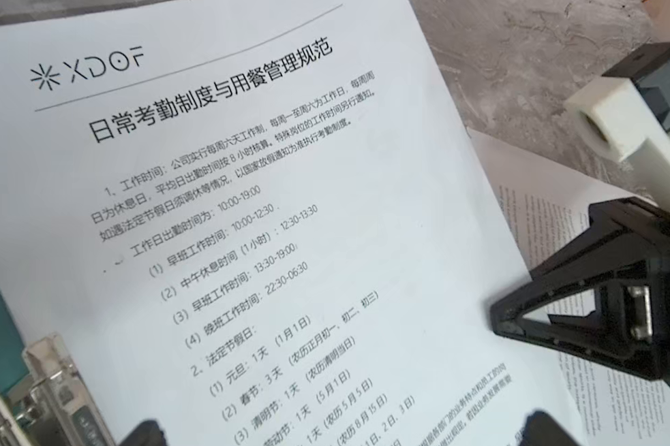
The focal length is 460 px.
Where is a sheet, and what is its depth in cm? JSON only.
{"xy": [217, 179], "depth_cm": 20.5}
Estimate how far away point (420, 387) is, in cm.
22.7
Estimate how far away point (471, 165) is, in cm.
29.4
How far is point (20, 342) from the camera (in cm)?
15.3
